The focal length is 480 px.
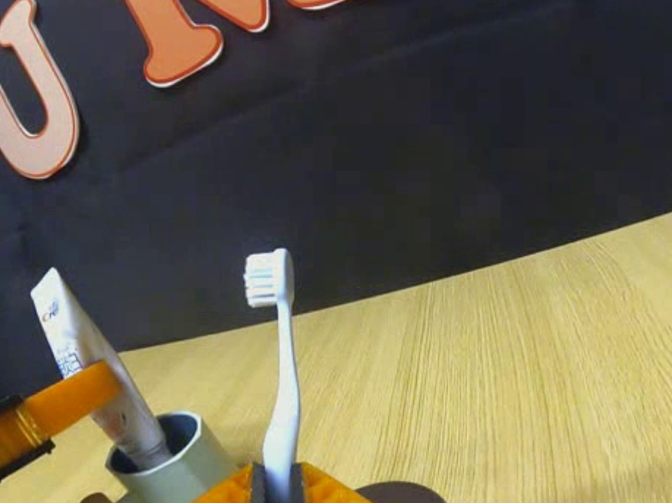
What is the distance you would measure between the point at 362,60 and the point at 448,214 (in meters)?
0.225

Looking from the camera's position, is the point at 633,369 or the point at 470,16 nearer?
the point at 633,369

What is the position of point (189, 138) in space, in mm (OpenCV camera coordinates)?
(-191, -174, 589)

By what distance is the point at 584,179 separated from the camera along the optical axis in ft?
1.572

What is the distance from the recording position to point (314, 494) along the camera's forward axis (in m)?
0.118

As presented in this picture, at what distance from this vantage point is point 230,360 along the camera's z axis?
2.058ft

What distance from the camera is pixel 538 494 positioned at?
0.233 metres

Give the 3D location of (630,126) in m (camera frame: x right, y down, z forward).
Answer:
(0.332, -0.157, 0.430)

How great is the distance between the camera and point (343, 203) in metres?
0.582

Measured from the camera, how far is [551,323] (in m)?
0.408

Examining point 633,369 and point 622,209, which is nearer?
point 633,369

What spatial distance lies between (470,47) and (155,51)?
1.286 ft

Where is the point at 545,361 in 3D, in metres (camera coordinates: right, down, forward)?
(0.181, 0.103, 0.362)

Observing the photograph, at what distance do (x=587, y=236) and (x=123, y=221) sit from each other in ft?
2.197

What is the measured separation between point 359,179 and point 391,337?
0.214 meters

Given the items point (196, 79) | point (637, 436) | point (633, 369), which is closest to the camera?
point (637, 436)

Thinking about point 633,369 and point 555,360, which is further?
point 555,360

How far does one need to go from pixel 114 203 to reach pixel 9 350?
60.0 centimetres

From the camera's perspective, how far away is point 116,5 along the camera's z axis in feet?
1.667

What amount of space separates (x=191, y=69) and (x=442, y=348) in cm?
47.9

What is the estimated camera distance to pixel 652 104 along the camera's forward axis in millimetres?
407

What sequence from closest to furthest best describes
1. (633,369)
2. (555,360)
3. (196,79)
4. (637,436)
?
(637,436) < (633,369) < (555,360) < (196,79)

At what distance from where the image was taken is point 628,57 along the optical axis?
0.391 meters
